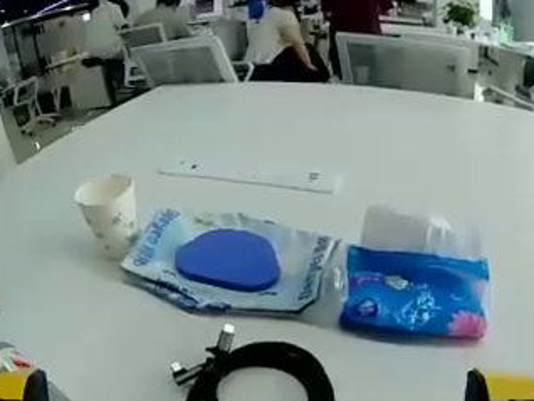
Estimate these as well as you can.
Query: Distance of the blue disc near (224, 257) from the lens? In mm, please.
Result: It's roughly 375 mm from the lens.
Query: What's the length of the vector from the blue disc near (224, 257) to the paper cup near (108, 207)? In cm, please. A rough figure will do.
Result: Estimated: 14 cm.
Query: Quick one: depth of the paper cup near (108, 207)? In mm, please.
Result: The paper cup near (108, 207) sits about 368 mm away.
